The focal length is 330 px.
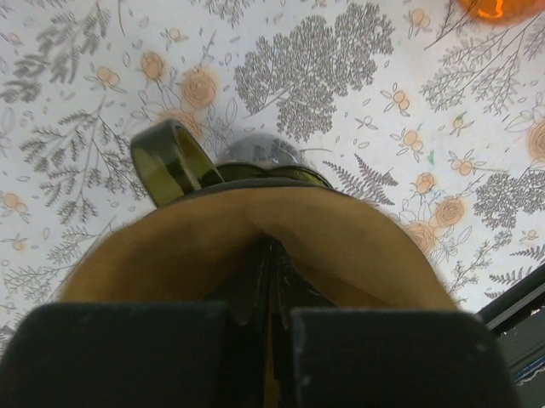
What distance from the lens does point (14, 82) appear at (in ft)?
0.843

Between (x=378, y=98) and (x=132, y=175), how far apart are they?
0.218 m

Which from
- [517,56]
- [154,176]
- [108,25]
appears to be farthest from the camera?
[517,56]

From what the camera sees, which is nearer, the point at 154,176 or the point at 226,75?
the point at 154,176

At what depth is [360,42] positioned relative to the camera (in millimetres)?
262

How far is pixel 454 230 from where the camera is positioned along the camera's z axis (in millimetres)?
315

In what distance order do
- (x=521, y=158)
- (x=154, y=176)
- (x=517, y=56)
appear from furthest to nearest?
(x=521, y=158), (x=517, y=56), (x=154, y=176)

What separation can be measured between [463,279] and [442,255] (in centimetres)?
3.8

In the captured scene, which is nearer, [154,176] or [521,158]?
[154,176]

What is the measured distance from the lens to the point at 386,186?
29.8cm

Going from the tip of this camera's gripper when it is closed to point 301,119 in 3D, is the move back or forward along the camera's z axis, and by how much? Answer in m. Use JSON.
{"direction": "forward", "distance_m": 0.128}

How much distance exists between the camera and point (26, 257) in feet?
0.986

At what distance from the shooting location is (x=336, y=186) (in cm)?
29.7

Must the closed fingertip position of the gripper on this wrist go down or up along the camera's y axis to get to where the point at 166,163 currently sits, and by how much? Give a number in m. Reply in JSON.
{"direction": "up", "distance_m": 0.031}

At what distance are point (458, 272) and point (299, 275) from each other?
0.958 ft

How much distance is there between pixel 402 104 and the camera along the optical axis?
0.277 meters

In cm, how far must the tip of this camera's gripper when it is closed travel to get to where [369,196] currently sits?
17.7

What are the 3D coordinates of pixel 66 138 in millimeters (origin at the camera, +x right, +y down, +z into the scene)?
(-171, -56, 272)

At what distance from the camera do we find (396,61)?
0.877 feet

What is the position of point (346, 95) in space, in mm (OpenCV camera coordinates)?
(60, -92, 273)

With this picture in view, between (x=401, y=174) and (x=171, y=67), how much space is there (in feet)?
0.701

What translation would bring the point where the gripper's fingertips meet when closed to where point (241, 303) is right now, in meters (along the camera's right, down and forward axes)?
(-0.006, 0.004, -0.070)

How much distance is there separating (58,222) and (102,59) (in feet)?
0.479

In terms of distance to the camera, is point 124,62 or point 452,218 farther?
point 452,218

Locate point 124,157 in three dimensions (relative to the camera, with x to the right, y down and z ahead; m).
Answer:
(-0.126, -0.042, 0.279)

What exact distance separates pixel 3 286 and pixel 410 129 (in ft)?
1.302

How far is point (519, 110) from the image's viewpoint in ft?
0.932
